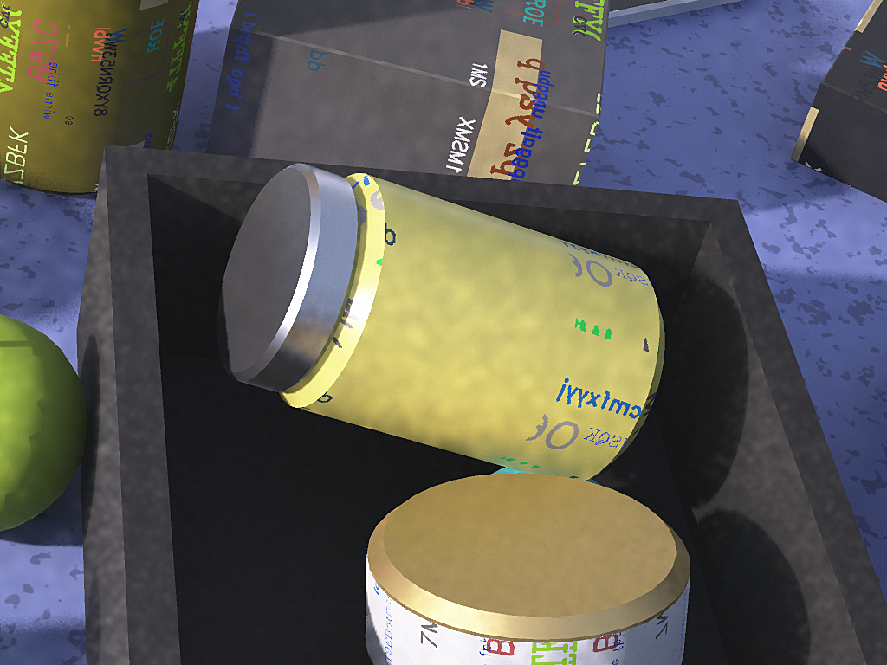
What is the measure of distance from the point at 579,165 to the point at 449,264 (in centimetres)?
17.2

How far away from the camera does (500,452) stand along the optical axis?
2.057ft

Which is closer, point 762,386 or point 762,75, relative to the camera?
point 762,386

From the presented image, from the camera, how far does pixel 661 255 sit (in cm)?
69.9

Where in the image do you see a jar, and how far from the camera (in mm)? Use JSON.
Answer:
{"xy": [439, 324], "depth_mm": 595}

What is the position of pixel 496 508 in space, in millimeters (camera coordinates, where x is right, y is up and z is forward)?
(14, -48, 597)

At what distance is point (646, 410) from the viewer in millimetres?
630

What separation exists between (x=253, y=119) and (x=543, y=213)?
0.433 feet

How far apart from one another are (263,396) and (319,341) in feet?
0.359

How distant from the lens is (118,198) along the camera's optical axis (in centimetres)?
63.6

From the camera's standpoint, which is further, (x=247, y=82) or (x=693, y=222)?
(x=247, y=82)

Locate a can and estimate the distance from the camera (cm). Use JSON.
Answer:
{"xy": [525, 577], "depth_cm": 56.4}

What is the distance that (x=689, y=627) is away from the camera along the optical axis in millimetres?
661

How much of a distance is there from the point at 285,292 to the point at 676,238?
0.516 feet

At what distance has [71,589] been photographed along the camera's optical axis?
2.045 feet

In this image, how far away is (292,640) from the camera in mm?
623

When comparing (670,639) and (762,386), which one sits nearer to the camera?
(670,639)

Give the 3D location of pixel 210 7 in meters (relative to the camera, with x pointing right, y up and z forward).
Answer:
(-0.090, 0.125, 0.851)

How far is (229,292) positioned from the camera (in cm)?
62.7
